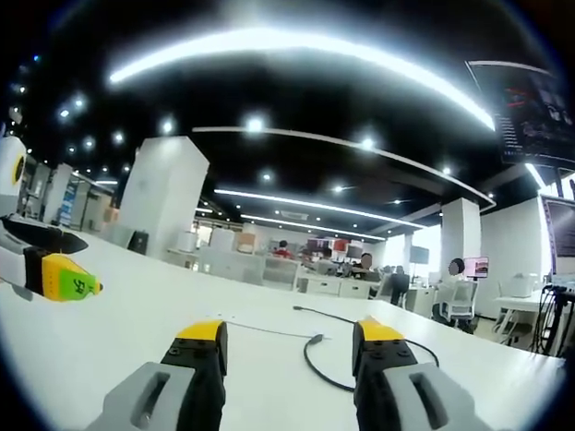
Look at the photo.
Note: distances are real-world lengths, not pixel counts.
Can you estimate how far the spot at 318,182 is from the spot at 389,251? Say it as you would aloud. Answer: three hundred thirty centimetres
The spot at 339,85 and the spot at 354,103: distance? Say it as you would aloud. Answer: thirty-five centimetres
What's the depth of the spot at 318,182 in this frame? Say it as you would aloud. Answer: four hundred forty-five centimetres
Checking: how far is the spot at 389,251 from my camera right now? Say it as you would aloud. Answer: five hundred fifty-two centimetres
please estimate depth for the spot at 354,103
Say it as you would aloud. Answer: two hundred fourteen centimetres
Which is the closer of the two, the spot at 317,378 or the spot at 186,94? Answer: the spot at 317,378
